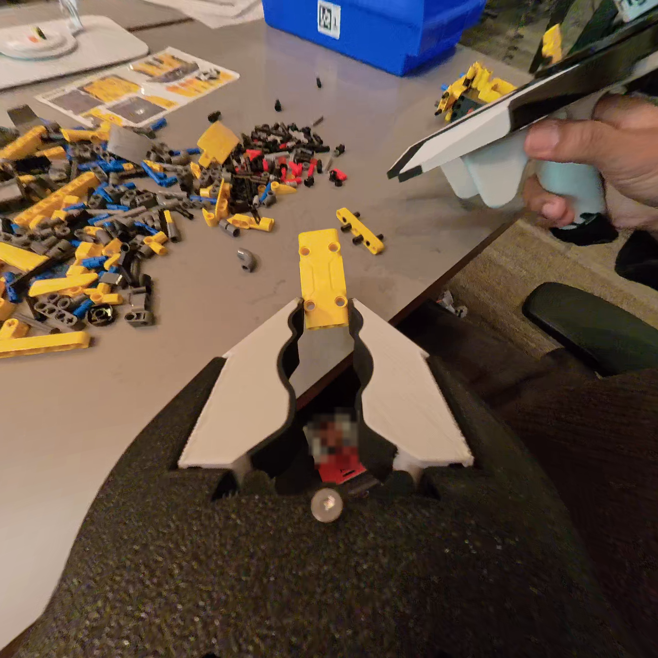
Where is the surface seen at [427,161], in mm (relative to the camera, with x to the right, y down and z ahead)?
(64, -109, 179)

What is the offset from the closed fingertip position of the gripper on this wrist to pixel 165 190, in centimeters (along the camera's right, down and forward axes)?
(-14.8, -11.1, 9.7)

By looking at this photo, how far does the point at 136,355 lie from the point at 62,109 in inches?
13.00

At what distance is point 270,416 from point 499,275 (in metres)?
1.366

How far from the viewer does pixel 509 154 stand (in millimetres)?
178

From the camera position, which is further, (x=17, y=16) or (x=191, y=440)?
(x=17, y=16)

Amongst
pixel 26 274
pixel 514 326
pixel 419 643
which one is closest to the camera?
pixel 419 643

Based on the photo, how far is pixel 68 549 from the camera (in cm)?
12.8

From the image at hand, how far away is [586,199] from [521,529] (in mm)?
247

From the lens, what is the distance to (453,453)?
6.5 centimetres

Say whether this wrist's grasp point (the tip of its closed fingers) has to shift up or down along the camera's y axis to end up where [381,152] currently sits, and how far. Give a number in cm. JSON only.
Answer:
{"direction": "up", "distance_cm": 17.7}

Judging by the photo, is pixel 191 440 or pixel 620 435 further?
pixel 620 435

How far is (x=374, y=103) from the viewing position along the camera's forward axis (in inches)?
13.82

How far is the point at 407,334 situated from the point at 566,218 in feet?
0.571

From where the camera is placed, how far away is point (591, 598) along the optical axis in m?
0.044

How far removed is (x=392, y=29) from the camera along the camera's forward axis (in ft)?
1.167

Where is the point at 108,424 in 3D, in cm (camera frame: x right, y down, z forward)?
(-12.4, 5.3, 15.5)

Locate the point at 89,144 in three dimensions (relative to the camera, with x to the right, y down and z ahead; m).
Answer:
(-0.233, -0.180, 0.269)

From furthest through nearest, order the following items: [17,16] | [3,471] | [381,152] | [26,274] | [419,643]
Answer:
[17,16] → [381,152] → [26,274] → [3,471] → [419,643]

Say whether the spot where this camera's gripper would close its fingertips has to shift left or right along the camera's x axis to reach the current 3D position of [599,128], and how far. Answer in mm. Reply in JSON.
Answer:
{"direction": "right", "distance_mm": 154}

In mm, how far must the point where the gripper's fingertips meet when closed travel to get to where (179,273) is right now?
128

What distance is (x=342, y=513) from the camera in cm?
5.1

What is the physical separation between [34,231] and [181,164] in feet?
0.428

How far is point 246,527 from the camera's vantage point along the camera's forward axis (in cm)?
4.9

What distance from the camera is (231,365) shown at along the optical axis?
0.091 meters

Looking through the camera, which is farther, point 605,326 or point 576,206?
point 605,326

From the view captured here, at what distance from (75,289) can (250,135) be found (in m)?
0.231
